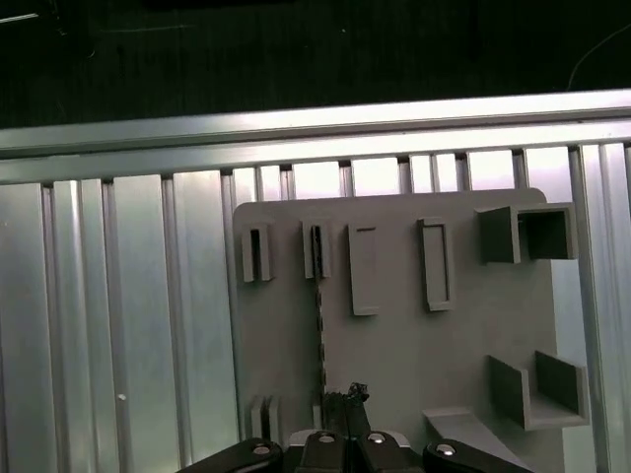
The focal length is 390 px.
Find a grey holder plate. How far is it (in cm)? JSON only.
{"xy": [426, 319], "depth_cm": 25.4}
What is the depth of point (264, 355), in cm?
25.2
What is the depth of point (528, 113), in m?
0.265
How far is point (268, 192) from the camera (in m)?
0.260
